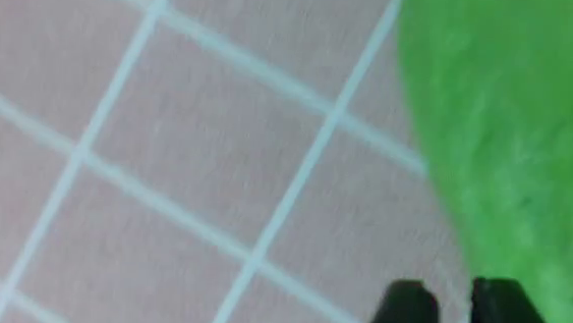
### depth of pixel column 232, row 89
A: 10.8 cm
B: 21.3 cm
B

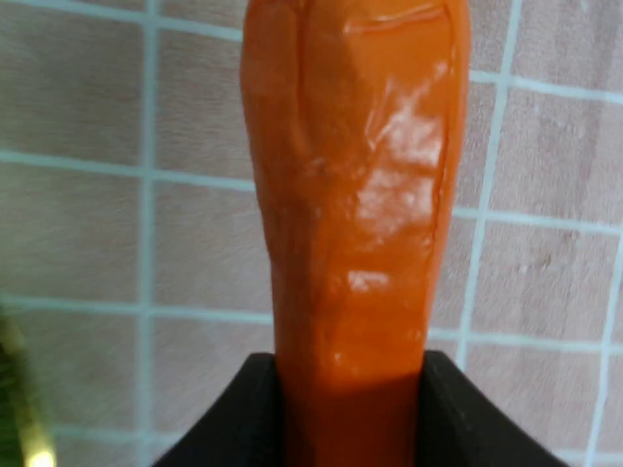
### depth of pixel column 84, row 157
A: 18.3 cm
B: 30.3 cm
A

